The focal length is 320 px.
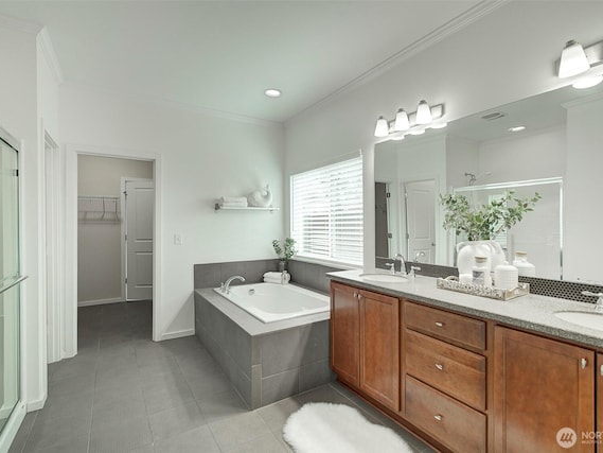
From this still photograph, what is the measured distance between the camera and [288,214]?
4300 millimetres

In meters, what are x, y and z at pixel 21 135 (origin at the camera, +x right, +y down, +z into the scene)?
(-1.91, -0.62, 2.28)

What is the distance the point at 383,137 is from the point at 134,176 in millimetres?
4277

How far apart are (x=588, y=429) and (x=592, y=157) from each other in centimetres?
121

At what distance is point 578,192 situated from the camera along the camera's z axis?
1567mm

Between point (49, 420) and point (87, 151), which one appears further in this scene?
point (87, 151)

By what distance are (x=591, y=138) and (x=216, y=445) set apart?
2589 millimetres

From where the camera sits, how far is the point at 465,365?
1.54 meters

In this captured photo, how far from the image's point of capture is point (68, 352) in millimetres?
3170

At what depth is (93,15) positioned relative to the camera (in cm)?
216

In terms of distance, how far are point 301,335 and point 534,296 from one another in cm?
153

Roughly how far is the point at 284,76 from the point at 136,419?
291cm

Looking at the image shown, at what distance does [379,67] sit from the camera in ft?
8.90

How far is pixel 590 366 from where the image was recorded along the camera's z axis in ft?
3.61

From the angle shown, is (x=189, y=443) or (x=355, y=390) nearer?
(x=189, y=443)

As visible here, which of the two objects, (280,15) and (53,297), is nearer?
(280,15)

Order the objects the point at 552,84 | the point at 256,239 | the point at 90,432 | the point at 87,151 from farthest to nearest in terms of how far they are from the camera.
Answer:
1. the point at 256,239
2. the point at 87,151
3. the point at 90,432
4. the point at 552,84

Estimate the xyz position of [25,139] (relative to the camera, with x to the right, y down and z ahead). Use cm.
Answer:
(-189, -60, 229)

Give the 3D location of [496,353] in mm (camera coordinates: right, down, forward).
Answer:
(870, 567, 1398)

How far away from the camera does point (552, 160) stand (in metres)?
1.67

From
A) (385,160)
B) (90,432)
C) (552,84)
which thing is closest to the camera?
(552,84)

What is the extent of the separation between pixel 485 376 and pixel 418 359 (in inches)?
15.9

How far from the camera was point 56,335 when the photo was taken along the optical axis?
3.08 m
